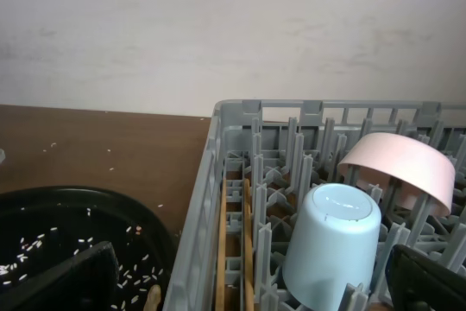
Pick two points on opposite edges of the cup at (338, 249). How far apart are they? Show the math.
Real size ≈ 6.3 cm
Edge pixels: (292, 236), (374, 260)
Size in pixels = √((374 − 292)² + (260 − 236)²) = 85 px
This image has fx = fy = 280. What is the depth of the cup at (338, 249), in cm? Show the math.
Distance = focal length × real size / size in pixels = 280 × 6.3 / 85 = 20.8 cm
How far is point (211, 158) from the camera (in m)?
0.30
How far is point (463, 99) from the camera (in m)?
0.57
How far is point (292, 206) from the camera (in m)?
0.36
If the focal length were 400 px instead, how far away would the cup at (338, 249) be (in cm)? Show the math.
Distance = focal length × real size / size in pixels = 400 × 6.3 / 85 = 29.6 cm
